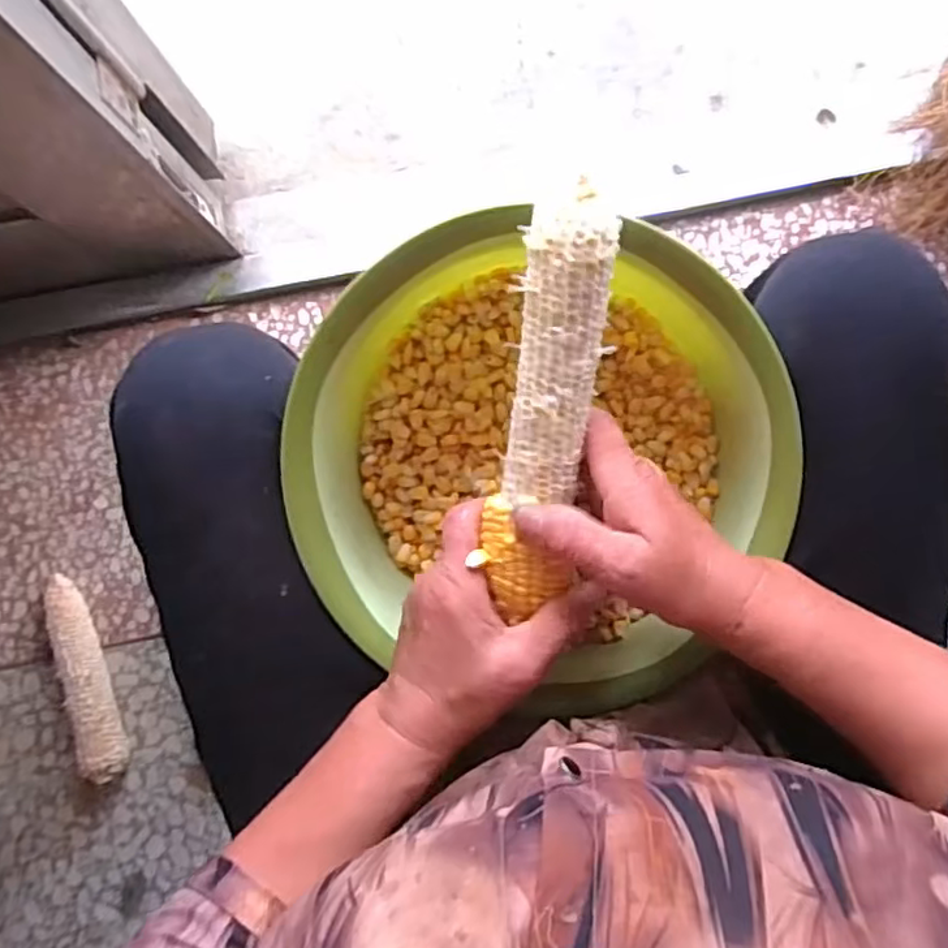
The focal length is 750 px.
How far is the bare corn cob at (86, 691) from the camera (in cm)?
78.3
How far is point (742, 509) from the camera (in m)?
0.361
